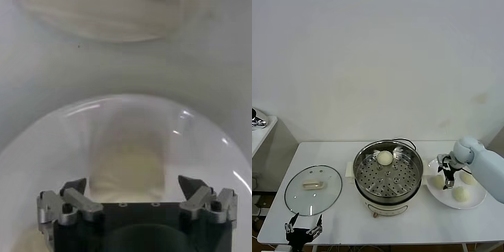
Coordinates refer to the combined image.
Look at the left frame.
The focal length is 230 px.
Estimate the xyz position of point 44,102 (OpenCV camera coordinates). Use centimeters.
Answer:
(-8.5, -2.4, 23.7)

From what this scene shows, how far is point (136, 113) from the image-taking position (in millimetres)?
231

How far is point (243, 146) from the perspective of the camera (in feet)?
0.892

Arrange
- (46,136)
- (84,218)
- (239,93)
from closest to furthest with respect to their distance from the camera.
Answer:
(84,218) < (46,136) < (239,93)

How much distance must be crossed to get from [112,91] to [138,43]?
61mm

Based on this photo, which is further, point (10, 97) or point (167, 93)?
point (167, 93)

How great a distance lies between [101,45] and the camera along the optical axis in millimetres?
246

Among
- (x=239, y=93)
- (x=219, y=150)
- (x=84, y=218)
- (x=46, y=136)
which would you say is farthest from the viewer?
(x=239, y=93)

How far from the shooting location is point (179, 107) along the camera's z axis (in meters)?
0.232

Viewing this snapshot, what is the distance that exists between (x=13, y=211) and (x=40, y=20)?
197 millimetres

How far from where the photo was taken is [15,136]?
0.760 ft

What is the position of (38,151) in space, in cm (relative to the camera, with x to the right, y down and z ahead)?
(-8.4, 2.5, 21.6)

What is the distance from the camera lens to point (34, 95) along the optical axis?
235 millimetres

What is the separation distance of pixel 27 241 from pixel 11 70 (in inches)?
6.78

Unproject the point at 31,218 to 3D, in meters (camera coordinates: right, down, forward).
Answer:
(-0.095, 0.093, 0.223)

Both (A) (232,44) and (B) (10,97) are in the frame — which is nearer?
(B) (10,97)

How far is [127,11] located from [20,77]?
0.443 ft

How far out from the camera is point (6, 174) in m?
0.210

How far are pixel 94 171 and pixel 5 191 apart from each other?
8.7 centimetres

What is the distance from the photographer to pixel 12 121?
0.759 feet

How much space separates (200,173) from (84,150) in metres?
0.131

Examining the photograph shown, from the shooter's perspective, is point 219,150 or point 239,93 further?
point 239,93

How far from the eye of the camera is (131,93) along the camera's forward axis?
25.1cm
